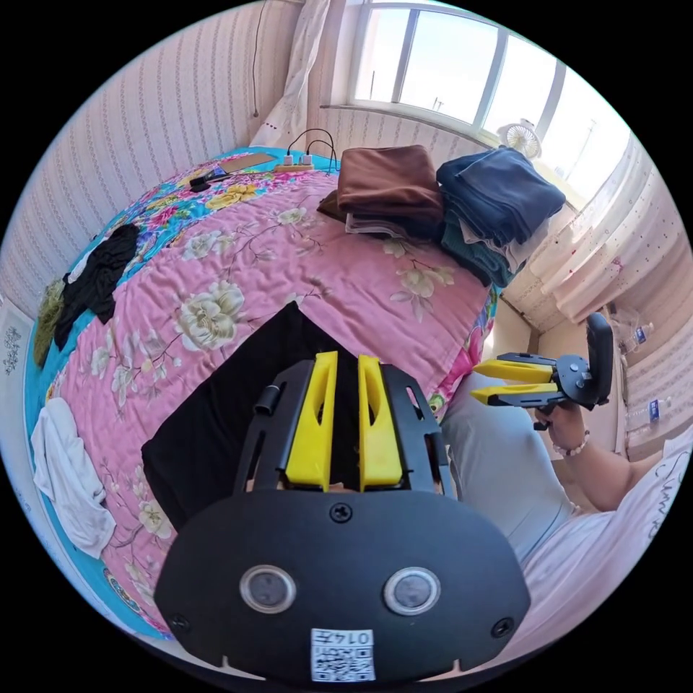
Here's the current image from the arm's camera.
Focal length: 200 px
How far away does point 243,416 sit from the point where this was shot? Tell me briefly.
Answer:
Roughly 28 centimetres.
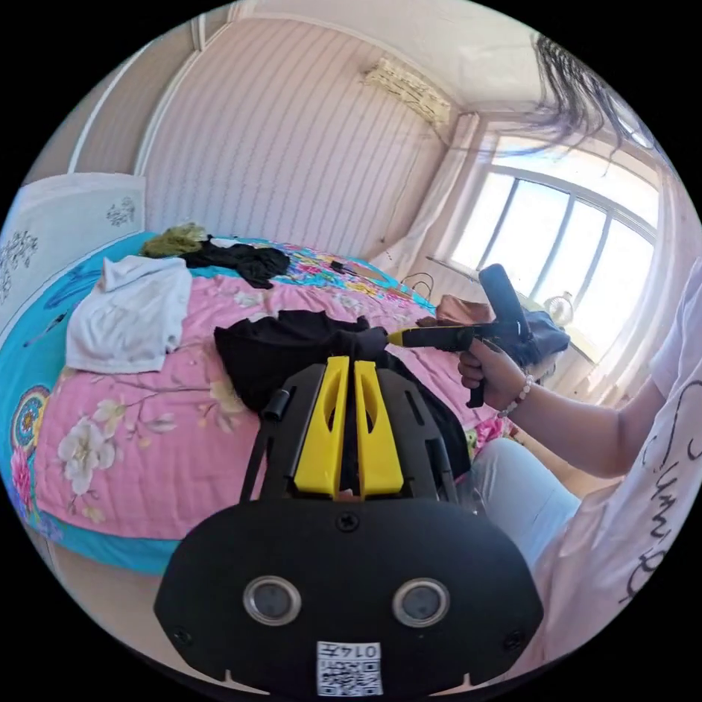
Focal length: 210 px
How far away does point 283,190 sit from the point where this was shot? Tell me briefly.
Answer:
Roughly 152 centimetres.
